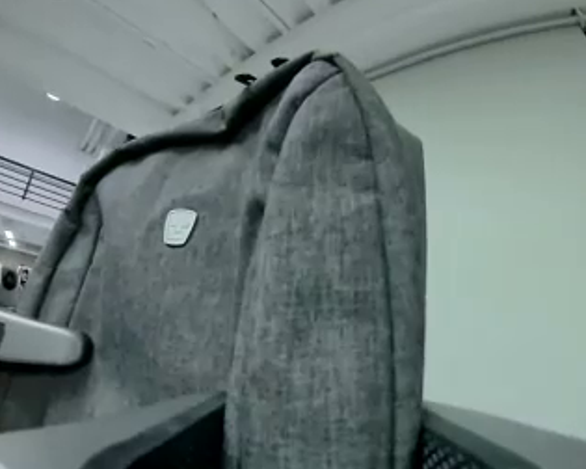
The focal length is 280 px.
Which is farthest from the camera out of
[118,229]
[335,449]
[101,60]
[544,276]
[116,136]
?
[116,136]

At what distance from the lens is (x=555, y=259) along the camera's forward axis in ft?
2.150

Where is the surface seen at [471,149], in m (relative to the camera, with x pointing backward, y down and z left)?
(-0.946, -0.339, -0.677)

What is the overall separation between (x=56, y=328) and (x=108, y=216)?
92 mm

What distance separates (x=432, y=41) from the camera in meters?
1.153

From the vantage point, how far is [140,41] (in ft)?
5.388

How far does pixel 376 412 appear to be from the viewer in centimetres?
7.4

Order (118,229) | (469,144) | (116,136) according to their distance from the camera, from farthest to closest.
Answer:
(116,136), (469,144), (118,229)

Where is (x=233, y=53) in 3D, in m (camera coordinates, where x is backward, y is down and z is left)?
(-1.756, -1.240, 0.414)

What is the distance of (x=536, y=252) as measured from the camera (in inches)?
27.55

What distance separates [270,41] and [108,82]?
138.8cm

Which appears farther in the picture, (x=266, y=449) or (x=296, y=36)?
(x=296, y=36)

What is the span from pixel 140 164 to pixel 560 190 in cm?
110.5

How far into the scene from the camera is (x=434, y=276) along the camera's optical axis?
2.959 ft

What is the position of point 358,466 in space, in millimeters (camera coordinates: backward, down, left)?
(-67, 70, -19)

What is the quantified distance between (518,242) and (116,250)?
1019 millimetres

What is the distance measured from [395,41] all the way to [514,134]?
2.496ft

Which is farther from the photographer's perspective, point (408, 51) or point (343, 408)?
point (408, 51)

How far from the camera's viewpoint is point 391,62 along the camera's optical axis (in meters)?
1.313

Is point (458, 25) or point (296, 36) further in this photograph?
point (296, 36)

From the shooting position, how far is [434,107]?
1111 mm

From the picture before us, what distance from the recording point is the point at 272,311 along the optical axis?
0.301ft

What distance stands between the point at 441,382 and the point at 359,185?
3.097 feet
